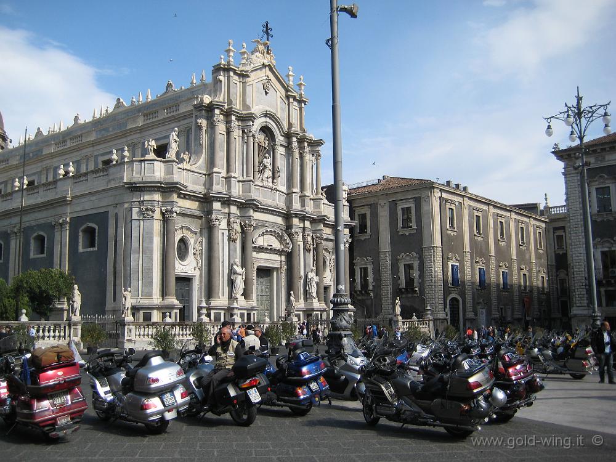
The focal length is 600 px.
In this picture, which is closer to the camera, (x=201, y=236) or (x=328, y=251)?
(x=201, y=236)

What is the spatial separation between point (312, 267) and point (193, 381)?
28372mm

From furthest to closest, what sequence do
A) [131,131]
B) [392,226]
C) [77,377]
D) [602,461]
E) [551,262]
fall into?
[551,262] → [392,226] → [131,131] → [77,377] → [602,461]

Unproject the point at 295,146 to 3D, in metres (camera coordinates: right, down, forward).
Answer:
(-0.78, -5.46, 38.62)

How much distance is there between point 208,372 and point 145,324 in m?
16.5

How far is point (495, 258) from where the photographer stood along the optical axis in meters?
48.5

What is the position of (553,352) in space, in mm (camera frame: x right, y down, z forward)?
(7042, 3490, 17078)

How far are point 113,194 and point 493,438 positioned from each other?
83.9 ft

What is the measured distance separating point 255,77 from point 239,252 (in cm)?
1078

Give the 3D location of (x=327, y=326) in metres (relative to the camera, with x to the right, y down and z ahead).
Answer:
(1.16, 5.67, 35.44)

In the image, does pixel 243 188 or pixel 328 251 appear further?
pixel 328 251

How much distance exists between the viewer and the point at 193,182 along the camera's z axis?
31.8 metres

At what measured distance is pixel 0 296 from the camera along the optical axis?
27.2 meters

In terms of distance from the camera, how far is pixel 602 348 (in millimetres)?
14617

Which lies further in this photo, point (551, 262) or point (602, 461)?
point (551, 262)

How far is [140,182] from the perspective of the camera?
29.2 m

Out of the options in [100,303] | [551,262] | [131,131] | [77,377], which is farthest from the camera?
[551,262]

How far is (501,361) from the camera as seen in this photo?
9930 millimetres

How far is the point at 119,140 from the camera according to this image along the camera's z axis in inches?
1448

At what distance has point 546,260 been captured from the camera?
189 ft

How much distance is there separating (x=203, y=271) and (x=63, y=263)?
771 cm

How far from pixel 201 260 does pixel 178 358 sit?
2101cm

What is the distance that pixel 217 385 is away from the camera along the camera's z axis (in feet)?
32.0
